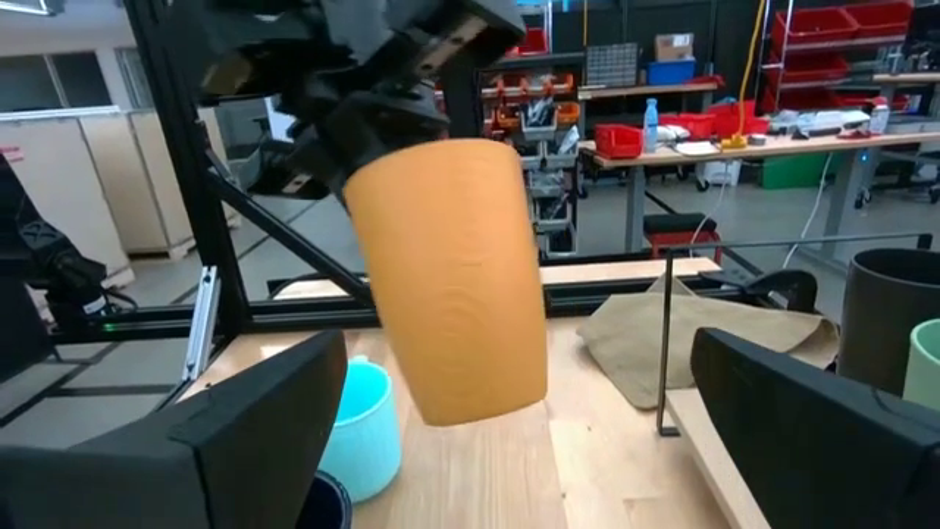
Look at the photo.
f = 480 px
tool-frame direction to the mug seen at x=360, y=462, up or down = down
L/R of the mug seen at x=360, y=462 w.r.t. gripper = left
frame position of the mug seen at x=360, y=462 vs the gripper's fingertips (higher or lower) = lower
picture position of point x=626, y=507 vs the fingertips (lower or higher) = lower
